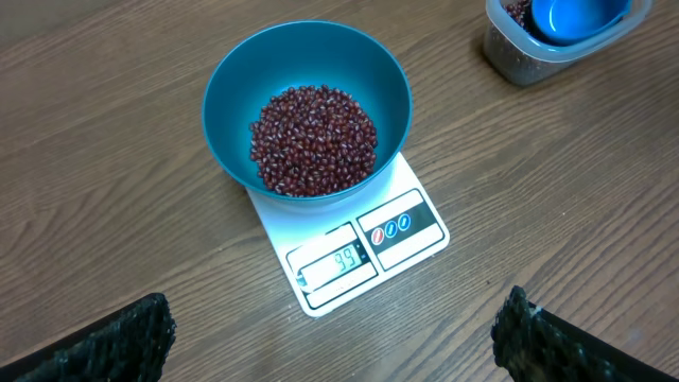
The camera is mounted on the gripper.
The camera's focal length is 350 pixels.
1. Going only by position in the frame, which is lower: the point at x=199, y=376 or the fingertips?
The point at x=199, y=376.
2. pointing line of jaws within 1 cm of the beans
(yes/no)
No.
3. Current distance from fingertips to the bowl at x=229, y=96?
26.2 cm.
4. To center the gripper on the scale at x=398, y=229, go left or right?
Right.
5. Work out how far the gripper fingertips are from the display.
22.3 cm.
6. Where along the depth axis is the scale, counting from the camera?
32.6 cm.
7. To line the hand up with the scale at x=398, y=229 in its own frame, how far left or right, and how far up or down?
Right by 5.5 cm, down by 10.4 cm.
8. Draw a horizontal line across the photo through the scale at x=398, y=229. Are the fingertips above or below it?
Below.
